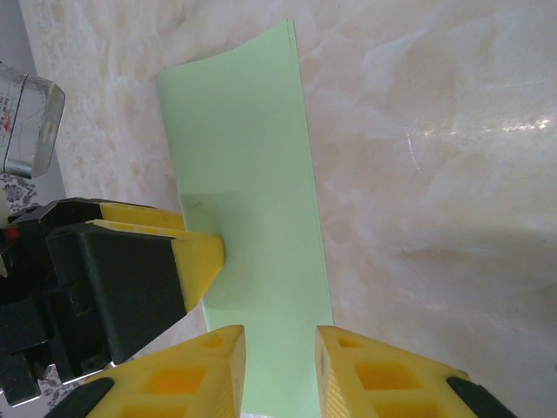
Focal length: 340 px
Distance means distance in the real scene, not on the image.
Distance, the spot at pixel (264, 333) to the spot at pixel (536, 150)? Use a full sentence.
Going straight from the spot at pixel (264, 333) to the spot at pixel (536, 150) covers 5.8 inches.
Please report the distance between the lens and the spot at pixel (458, 48). Use a full sentence.
The camera is separated from the spot at pixel (458, 48) by 3.5 inches.
How far is the spot at pixel (264, 333) from where the picture was taken? Use a full sentence.
The camera is separated from the spot at pixel (264, 333) by 7.2 inches.
Farther one, the spot at pixel (478, 28) or the spot at pixel (114, 71)? Use a full sentence.
In this photo, of the spot at pixel (478, 28) and the spot at pixel (114, 71), the more distant one is the spot at pixel (114, 71).
Please tell me the depth of the spot at pixel (536, 150) as seen from the camera. Use a full sentence.
In camera coordinates, the spot at pixel (536, 150) has a depth of 3.2 inches.
